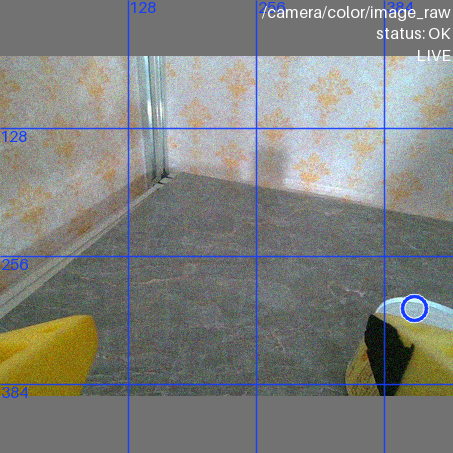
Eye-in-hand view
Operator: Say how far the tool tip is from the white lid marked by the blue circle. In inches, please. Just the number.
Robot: 6.1
